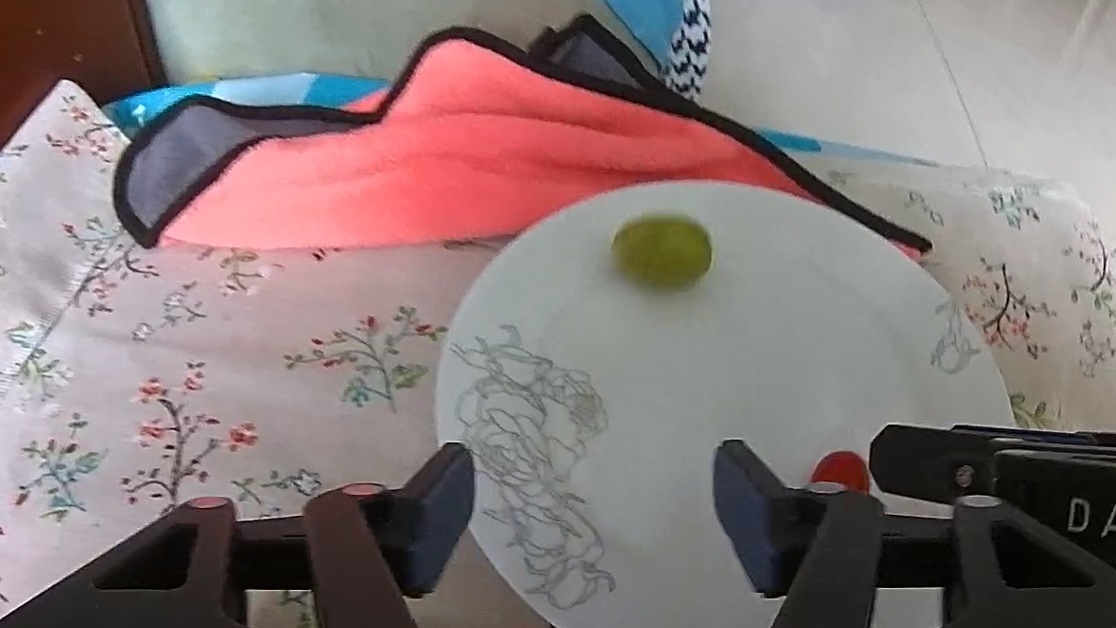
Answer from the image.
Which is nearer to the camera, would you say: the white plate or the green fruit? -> the white plate
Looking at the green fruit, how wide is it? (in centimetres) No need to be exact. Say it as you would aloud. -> four centimetres
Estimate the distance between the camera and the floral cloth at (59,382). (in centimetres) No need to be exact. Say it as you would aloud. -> twenty-two centimetres
